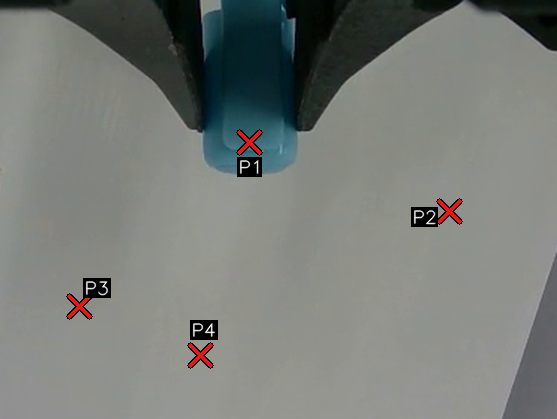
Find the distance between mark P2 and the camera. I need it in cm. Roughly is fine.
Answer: I'd estimate 51 centimeters.
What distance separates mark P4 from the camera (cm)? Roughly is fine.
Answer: The depth is 42 centimeters.
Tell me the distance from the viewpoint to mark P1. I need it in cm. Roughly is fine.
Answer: Approximately 13 centimeters.
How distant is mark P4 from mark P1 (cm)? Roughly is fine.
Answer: Estimated: 31 centimeters.
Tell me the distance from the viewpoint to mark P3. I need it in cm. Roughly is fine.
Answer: Roughly 36 centimeters.
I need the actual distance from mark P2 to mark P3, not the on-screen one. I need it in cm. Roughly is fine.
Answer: It's about 31 centimeters.
